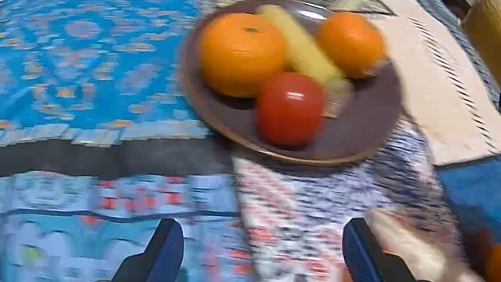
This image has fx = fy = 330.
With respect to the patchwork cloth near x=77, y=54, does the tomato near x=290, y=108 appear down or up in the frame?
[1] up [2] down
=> [2] down
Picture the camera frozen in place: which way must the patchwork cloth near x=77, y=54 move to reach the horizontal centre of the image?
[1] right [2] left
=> [1] right
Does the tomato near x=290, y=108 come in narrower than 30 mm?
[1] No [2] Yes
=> [1] No
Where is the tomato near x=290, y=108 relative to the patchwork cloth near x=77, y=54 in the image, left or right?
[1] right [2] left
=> [1] right
